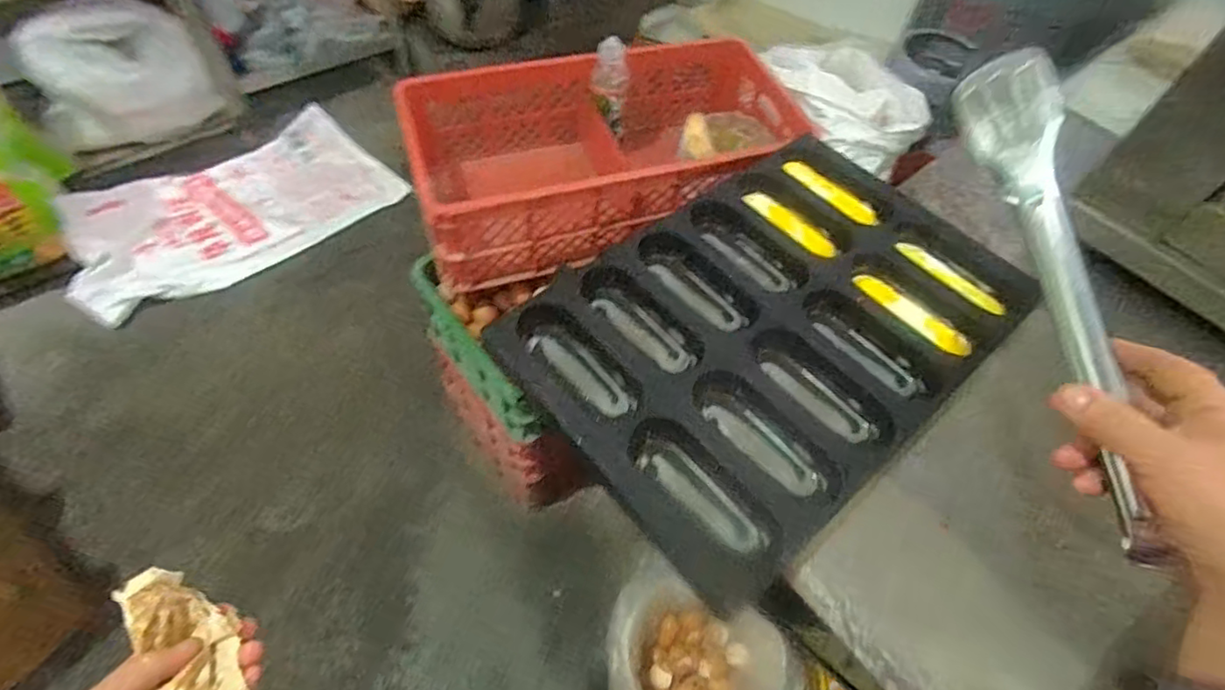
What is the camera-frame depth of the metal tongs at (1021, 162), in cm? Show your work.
Opposite edges: (1001, 53), (1128, 556)
True size across the view: about 28.6 cm
Apparent size = sqrt((1128 - 1001)^2 + (556 - 53)^2) = 519 px
Focal length: about 600 px
Distance = focal length * true size / apparent size = 600 * 28.6 / 519 = 33.1 cm
